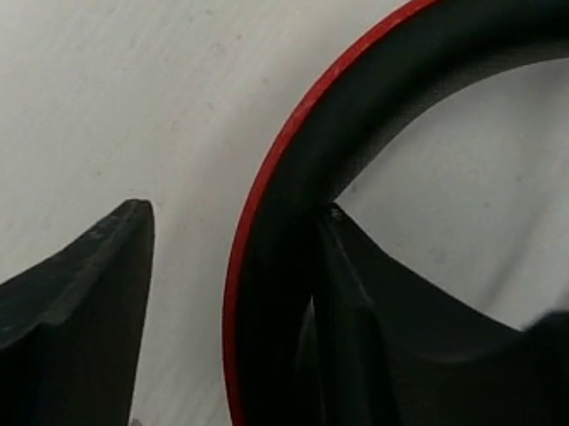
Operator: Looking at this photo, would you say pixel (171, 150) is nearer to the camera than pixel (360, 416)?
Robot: No.
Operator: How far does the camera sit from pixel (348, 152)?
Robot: 12.0 centimeters.
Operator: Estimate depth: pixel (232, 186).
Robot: 17.8 centimeters.
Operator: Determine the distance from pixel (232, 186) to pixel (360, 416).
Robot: 9.1 centimeters.
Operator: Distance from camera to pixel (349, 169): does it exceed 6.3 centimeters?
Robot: Yes.
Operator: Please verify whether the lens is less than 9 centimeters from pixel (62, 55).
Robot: No.
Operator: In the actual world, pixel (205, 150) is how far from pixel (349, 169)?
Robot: 6.5 centimeters.
